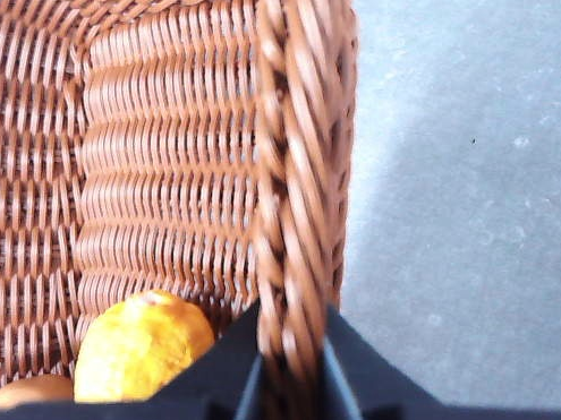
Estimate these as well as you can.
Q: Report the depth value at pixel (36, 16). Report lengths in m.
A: 0.221 m
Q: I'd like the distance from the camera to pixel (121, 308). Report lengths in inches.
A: 6.3 in
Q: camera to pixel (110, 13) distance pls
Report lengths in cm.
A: 21.7 cm
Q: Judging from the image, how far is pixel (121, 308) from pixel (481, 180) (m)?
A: 0.371 m
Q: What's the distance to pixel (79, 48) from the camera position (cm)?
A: 23.0 cm
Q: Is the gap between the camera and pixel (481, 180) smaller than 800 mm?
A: yes
